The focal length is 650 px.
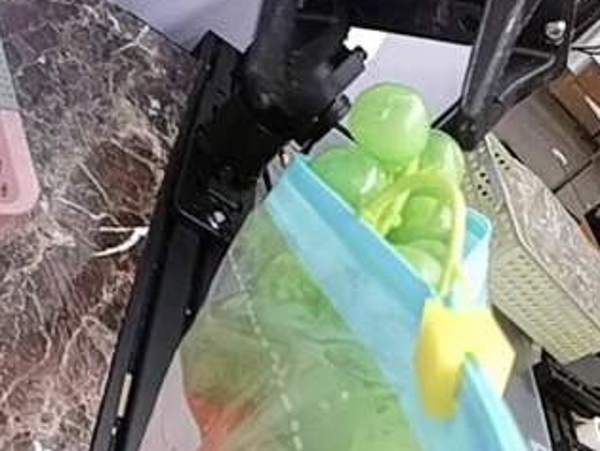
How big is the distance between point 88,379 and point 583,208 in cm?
383.3

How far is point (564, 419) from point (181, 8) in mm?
656

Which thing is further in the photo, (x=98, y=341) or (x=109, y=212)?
(x=109, y=212)

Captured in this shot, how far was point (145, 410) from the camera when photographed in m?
0.356

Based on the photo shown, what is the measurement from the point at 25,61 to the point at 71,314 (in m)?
0.219

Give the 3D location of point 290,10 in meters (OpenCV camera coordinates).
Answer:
(-0.002, -0.063, 0.185)

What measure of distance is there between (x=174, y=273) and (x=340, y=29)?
25.7 centimetres

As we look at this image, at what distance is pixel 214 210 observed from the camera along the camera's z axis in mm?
496

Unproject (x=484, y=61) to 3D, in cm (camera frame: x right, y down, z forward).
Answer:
(4.8, -4.2, 16.1)

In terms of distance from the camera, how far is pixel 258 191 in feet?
1.846

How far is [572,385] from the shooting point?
0.757m

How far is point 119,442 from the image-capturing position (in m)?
0.331

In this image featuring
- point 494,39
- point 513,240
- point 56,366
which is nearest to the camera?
point 494,39

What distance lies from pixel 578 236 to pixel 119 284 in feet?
2.209

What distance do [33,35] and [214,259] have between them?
23.7cm

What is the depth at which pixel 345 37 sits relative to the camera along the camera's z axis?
0.231m

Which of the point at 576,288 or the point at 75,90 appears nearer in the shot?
the point at 75,90

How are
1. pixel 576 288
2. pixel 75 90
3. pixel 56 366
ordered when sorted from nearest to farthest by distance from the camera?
pixel 56 366 < pixel 75 90 < pixel 576 288

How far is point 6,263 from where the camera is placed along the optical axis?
348 mm

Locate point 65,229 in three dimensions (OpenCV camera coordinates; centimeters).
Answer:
(-14.8, 0.3, 39.5)

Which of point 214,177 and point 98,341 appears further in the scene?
point 214,177

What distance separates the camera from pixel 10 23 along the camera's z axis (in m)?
0.475

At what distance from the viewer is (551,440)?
2.215 feet
